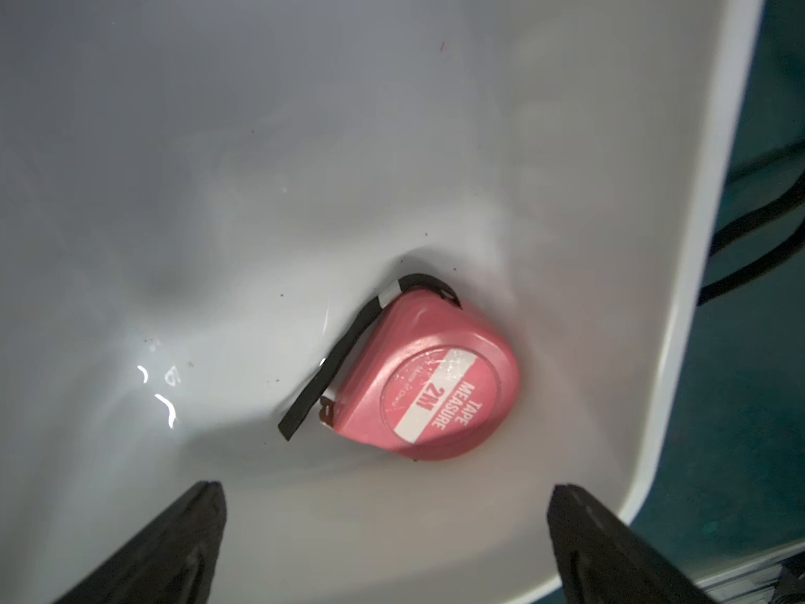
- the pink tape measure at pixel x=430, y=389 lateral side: right
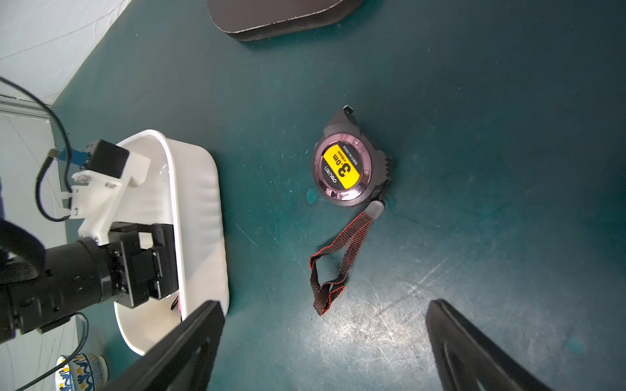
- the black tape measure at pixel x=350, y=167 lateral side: right
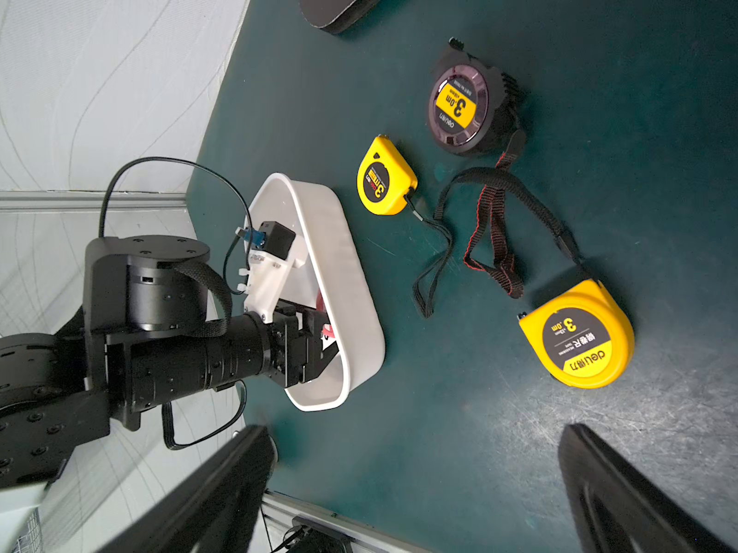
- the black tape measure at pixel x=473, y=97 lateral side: right
